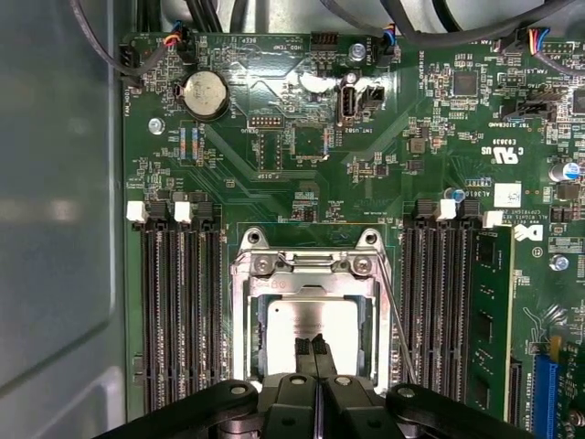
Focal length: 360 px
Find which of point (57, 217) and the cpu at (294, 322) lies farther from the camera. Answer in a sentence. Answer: Of point (57, 217) and the cpu at (294, 322), the one with the larger depth is the cpu at (294, 322).
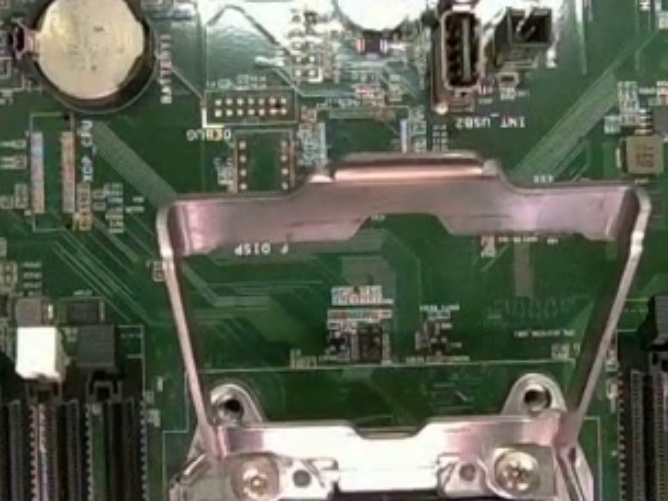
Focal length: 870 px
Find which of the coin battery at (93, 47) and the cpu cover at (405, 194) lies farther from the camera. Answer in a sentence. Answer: Of the coin battery at (93, 47) and the cpu cover at (405, 194), the one with the larger depth is the coin battery.
